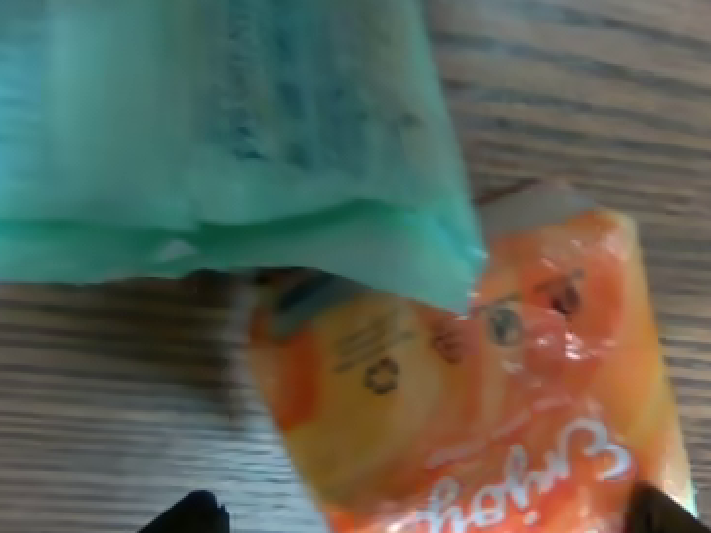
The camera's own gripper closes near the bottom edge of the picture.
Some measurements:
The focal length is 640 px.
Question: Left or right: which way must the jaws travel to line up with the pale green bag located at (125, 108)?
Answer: Left for the pale green bag located at (125, 108).

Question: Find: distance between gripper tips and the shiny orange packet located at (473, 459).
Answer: Approximately 0.024 metres.

